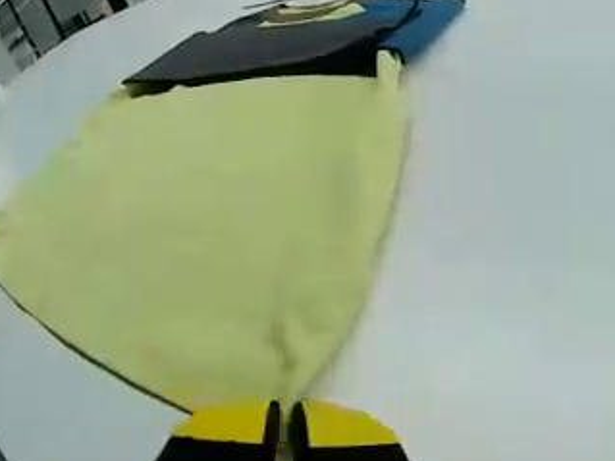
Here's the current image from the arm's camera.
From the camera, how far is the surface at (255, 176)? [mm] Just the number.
211

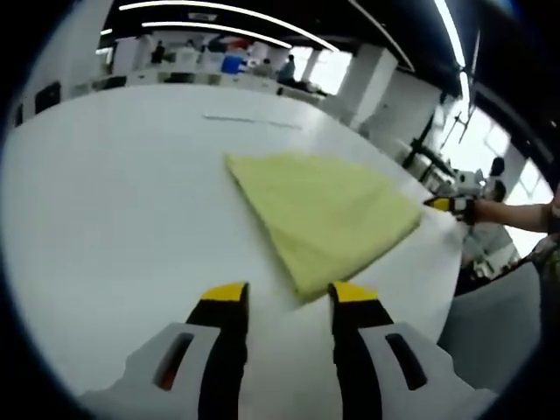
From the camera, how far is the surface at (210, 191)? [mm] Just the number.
200

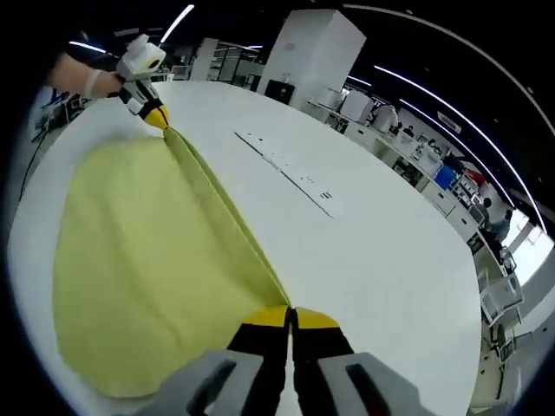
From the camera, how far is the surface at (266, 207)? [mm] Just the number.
217

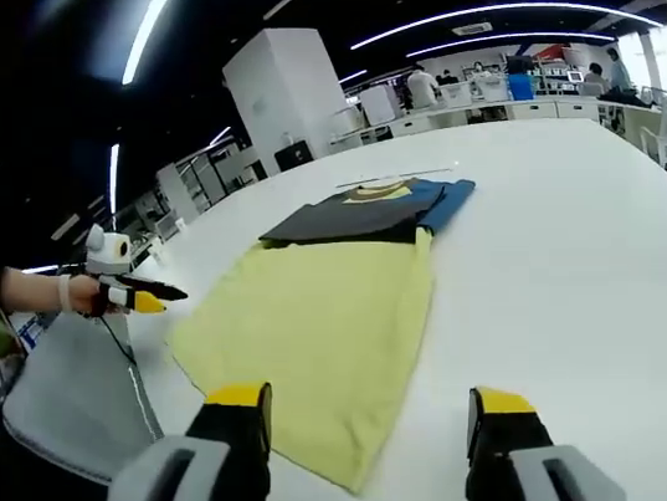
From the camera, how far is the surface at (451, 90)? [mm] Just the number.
1779

